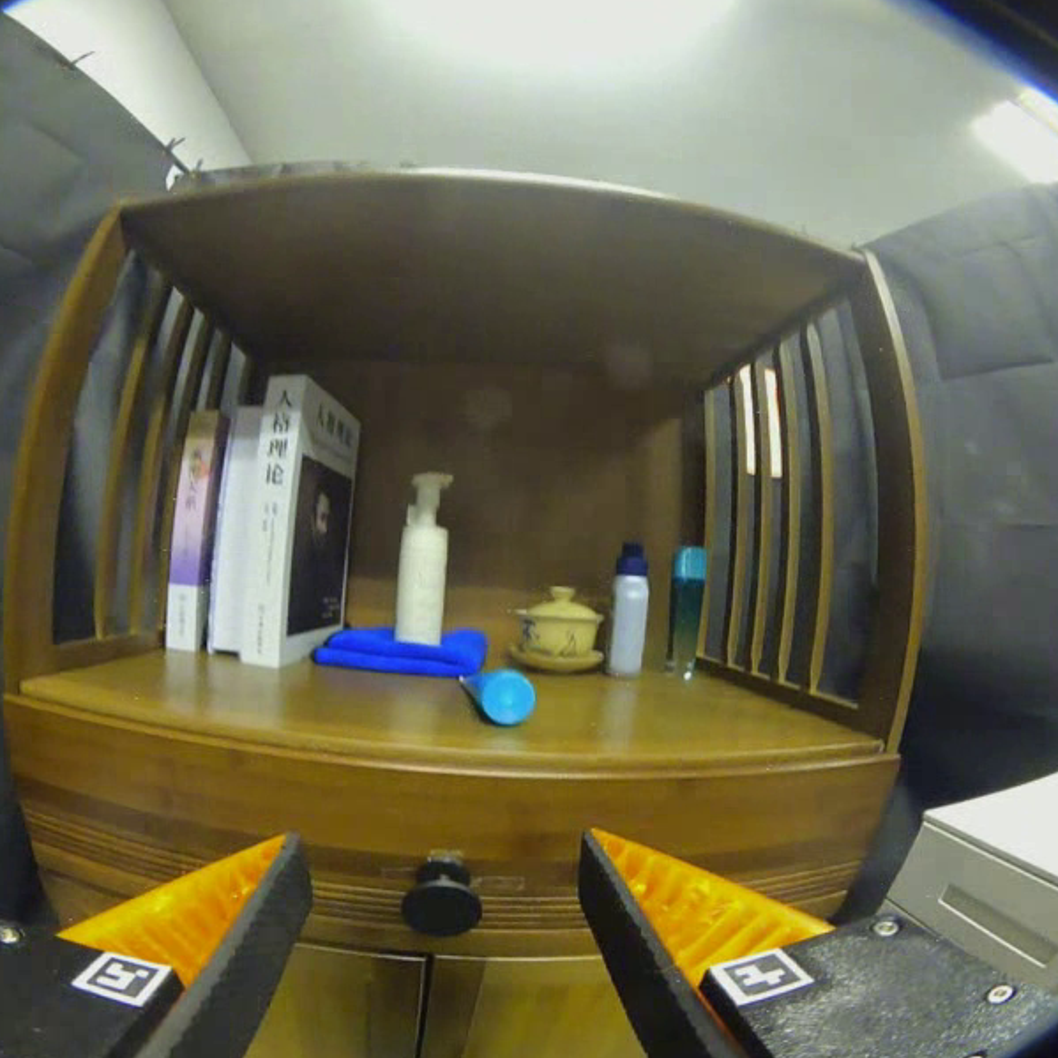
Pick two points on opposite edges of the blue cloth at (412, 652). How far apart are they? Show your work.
True size ≈ 14.1 cm
Edge pixels: (315, 650), (486, 654)
Apparent size = √((486 - 315)² + (654 - 650)²) = 171 px
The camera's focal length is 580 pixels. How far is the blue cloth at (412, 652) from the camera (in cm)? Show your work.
Distance = focal length × true size / apparent size = 580 × 14.1 / 171 = 47.8 cm
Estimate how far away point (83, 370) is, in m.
0.296
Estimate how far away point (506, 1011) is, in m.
0.250
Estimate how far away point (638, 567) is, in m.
0.503
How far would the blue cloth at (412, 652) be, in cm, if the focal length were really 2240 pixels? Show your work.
Distance = focal length × true size / apparent size = 2240 × 14.1 / 171 = 184.7 cm
